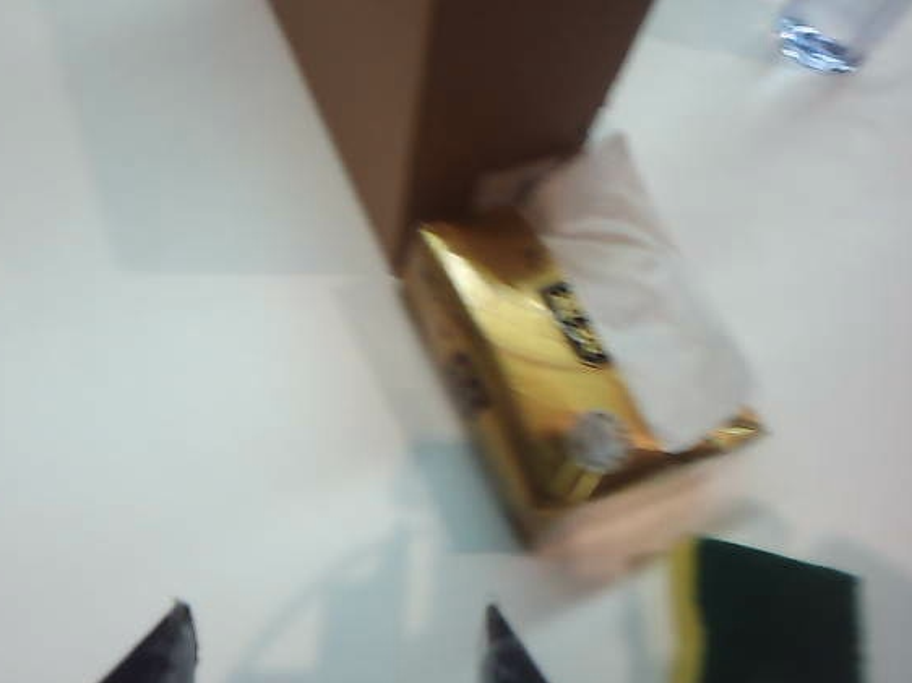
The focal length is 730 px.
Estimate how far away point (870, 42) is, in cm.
47.4
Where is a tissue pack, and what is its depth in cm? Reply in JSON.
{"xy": [562, 433], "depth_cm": 28.0}
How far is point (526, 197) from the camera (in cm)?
32.3
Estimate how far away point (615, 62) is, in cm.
28.3
